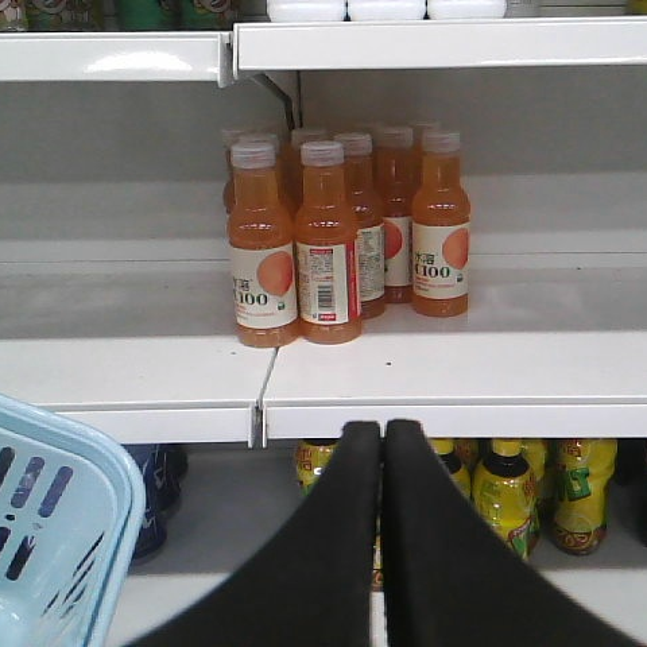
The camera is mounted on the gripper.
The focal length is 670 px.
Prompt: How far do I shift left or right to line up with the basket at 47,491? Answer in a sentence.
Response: The off-center distance of the basket at 47,491 from the gripper centerline is 193 millimetres to the left.

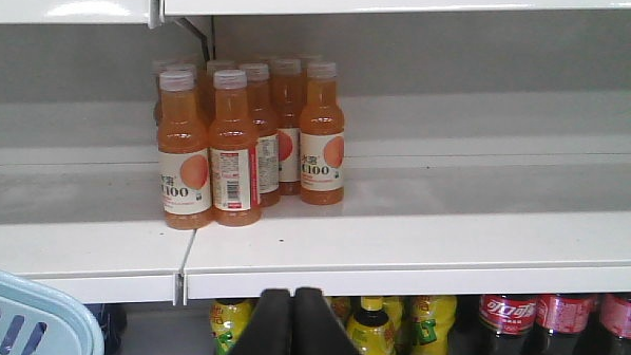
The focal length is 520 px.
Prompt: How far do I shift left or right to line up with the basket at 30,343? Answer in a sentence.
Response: The off-center distance of the basket at 30,343 from the gripper centerline is 191 millimetres to the left.

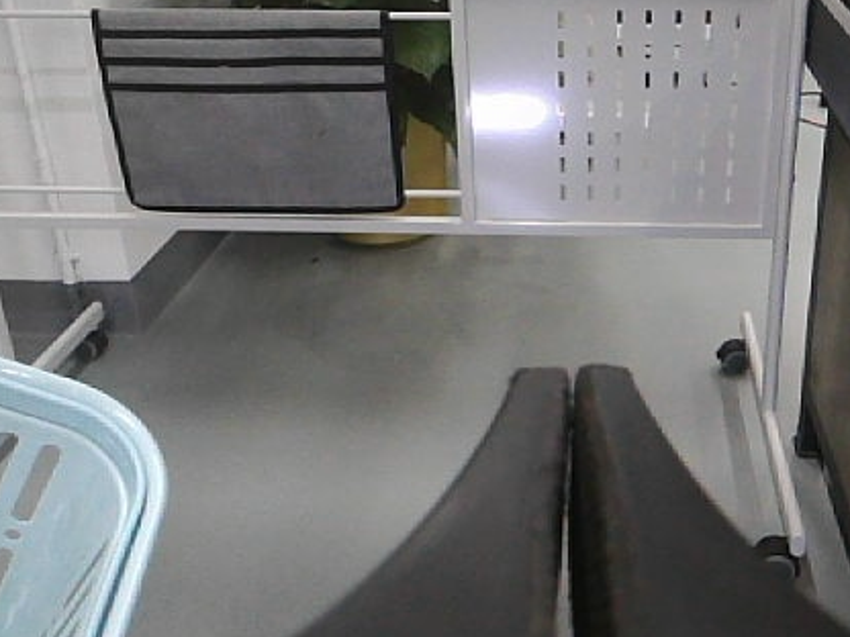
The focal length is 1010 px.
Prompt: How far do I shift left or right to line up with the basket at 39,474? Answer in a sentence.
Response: The off-center distance of the basket at 39,474 from the gripper centerline is 214 millimetres to the left.

